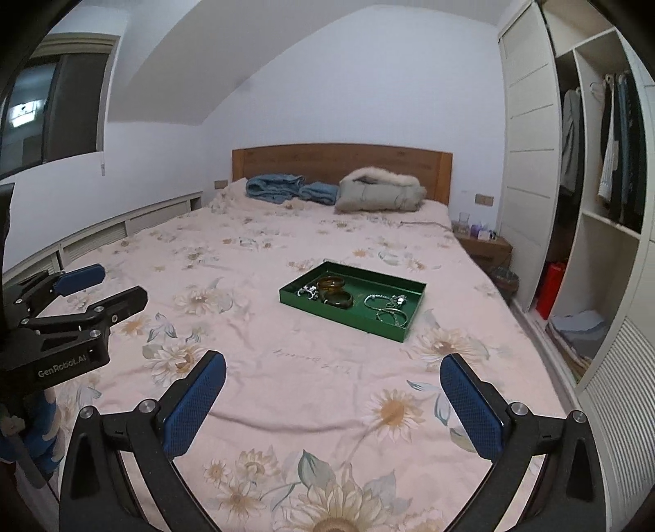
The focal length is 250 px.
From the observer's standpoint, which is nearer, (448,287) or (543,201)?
(448,287)

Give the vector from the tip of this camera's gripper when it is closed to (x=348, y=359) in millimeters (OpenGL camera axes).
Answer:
(25, -102, -294)

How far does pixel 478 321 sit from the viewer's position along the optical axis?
0.51m

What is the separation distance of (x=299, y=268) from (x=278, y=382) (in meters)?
0.45

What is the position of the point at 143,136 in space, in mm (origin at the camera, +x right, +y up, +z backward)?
(-1549, 1165, -1363)

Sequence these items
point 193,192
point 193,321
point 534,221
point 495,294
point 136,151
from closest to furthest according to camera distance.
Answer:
point 193,321 < point 495,294 < point 534,221 < point 136,151 < point 193,192

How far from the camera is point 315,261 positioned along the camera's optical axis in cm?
81.5

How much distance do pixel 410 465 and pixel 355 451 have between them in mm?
71

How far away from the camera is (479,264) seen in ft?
5.12

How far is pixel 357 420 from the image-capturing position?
0.31 m

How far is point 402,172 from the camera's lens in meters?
1.77

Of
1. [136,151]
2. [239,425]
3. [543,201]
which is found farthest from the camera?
[136,151]

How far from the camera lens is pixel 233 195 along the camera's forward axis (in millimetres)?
1741

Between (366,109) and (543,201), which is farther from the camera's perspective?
(366,109)

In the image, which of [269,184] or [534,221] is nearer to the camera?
[534,221]

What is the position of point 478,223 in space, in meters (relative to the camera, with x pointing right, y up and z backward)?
(1.138, 0.438, -1.718)

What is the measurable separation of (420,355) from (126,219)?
214.9 centimetres

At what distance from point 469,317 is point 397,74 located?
77.49 inches

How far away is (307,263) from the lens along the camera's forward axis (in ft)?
2.62

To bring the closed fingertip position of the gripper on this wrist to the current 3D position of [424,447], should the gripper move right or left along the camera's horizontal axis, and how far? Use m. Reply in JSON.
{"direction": "right", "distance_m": 0.116}

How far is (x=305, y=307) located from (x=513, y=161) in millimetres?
1937

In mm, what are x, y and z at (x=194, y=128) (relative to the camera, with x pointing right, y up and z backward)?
(-1381, 1497, -1897)

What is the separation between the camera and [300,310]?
0.56 meters

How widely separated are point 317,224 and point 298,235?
0.22 m

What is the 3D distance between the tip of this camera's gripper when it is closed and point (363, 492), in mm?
223

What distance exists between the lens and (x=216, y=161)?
82.57 inches

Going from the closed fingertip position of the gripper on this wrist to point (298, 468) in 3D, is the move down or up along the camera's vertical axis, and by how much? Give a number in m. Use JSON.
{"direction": "down", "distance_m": 0.191}
